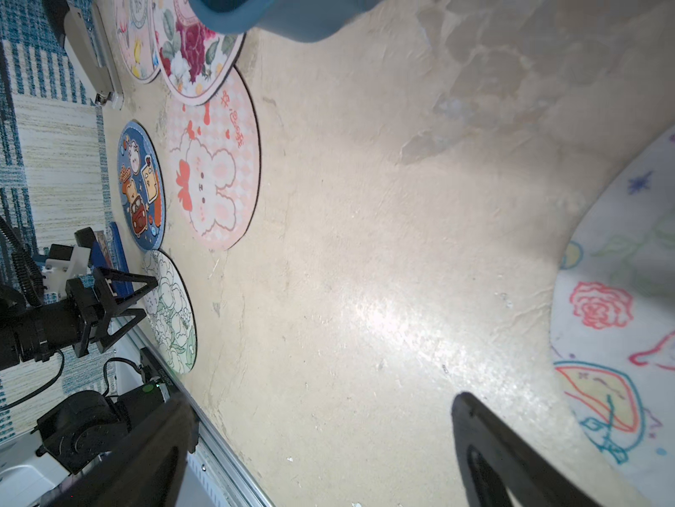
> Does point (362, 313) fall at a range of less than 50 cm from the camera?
yes
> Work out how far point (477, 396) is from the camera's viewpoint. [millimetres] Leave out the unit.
165
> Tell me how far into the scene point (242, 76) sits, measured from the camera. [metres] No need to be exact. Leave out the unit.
0.24
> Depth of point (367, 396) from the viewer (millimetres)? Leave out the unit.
213
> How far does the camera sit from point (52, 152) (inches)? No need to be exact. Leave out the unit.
19
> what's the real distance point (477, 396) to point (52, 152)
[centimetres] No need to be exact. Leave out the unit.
73
